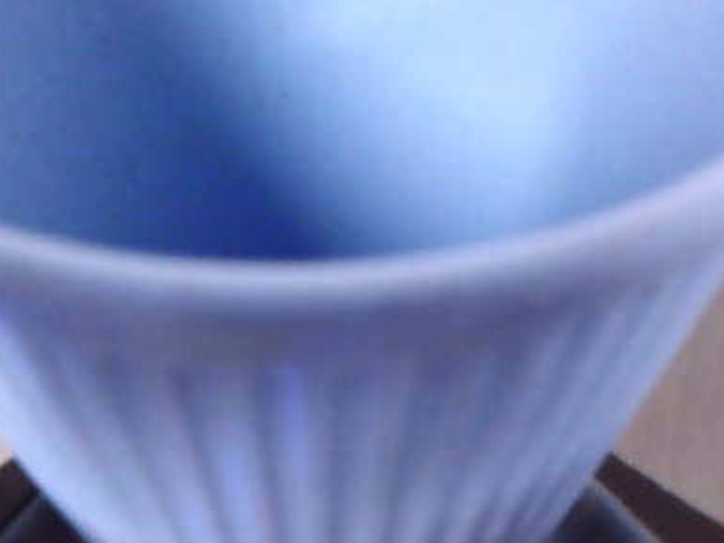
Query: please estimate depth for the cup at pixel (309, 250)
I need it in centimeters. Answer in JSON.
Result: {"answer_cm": 14.5}
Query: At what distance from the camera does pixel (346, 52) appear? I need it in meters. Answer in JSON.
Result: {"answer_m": 0.118}
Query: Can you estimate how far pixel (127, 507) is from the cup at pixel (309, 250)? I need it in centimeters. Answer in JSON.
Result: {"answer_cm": 7.9}
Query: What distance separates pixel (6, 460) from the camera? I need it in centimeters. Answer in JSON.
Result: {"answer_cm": 10.8}
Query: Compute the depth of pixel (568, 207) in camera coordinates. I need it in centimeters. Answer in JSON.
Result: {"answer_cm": 10.9}
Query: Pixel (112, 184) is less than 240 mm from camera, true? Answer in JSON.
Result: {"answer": true}
